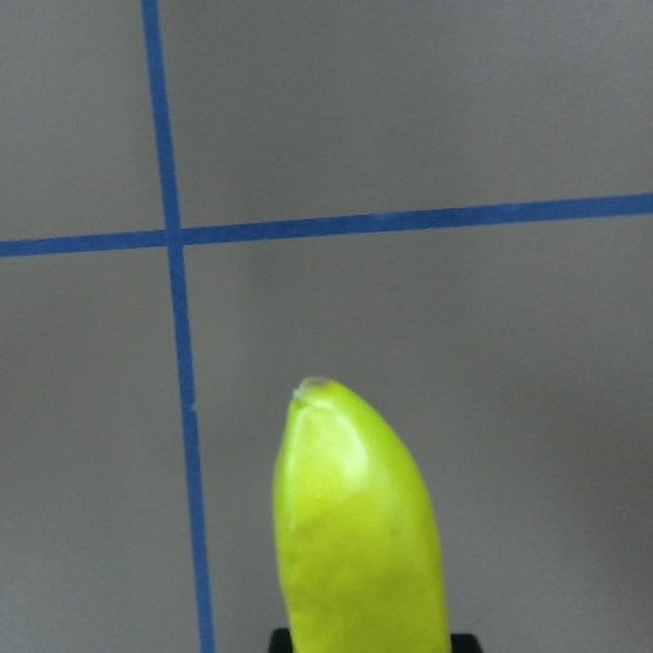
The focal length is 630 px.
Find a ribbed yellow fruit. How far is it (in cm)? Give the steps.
Pixel: (357, 538)
Edge pixels: (275, 525), (432, 509)
Size in the image = sqrt((432 - 275)^2 + (525 - 509)^2) = 158 px
True size ≈ 3.1 cm
Distance = focal length * true size / size in the image = 630 * 3.1 / 158 = 12.4 cm
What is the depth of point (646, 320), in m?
0.32
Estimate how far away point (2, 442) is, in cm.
42.2
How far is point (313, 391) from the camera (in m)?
0.13
